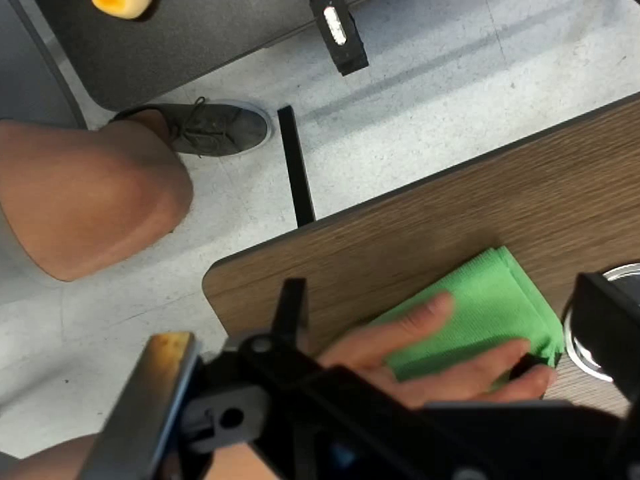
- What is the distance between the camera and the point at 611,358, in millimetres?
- 131 millimetres.
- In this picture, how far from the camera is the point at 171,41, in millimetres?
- 325 millimetres.
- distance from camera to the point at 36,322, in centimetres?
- 124.1 centimetres.
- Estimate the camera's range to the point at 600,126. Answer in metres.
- 0.299 metres.
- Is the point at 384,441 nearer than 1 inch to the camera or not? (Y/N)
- N.
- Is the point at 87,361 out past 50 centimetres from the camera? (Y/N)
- Y.
